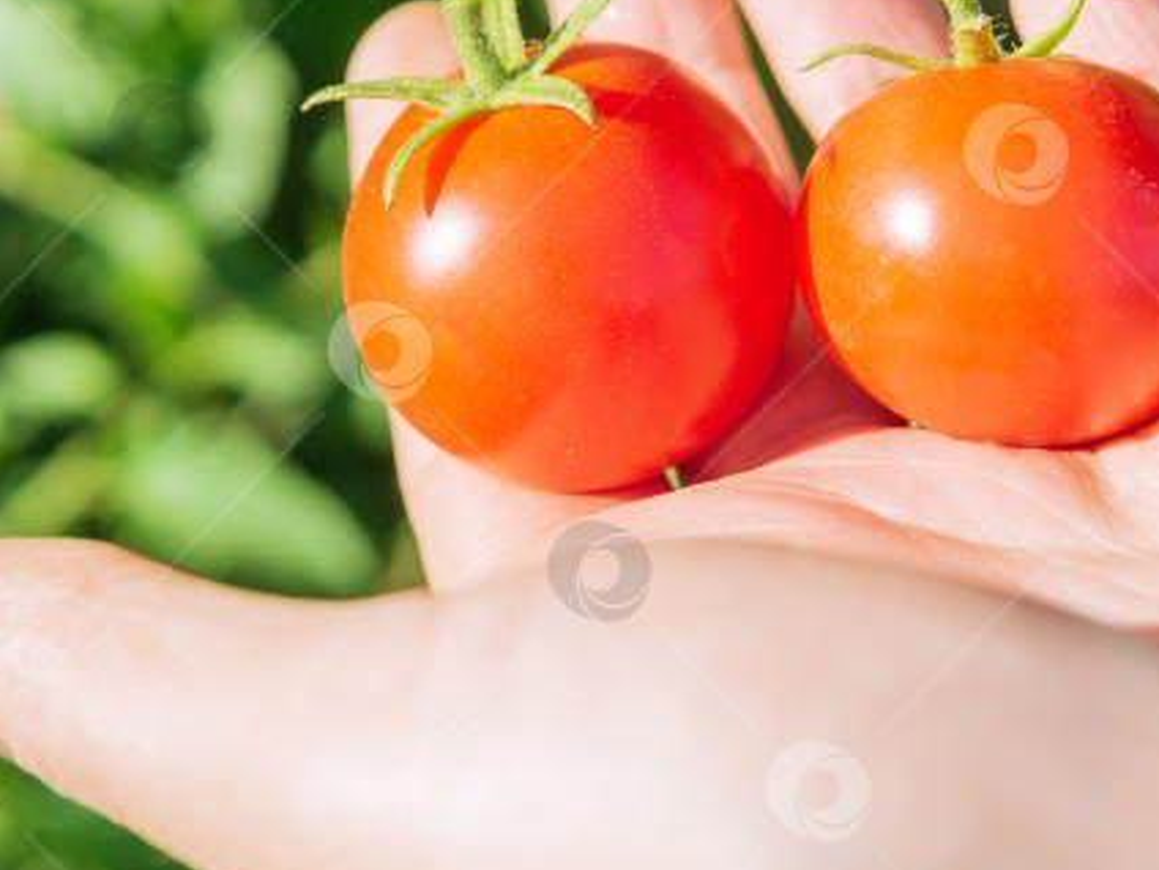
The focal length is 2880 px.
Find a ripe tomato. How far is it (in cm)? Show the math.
Pixel: (569, 269)
Edges: (345, 296), (788, 242)
Size in pixels = √((788 − 345)² + (296 − 242)²) = 446 px
Real size ≈ 3.7 cm
Distance from the camera = focal length × real size / size in pixels = 2880 × 3.7 / 446 = 23.9 cm
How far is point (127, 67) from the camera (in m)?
0.296
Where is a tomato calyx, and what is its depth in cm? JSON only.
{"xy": [485, 67], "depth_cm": 24.1}
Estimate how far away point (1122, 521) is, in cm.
23.8
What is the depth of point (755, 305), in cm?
24.3
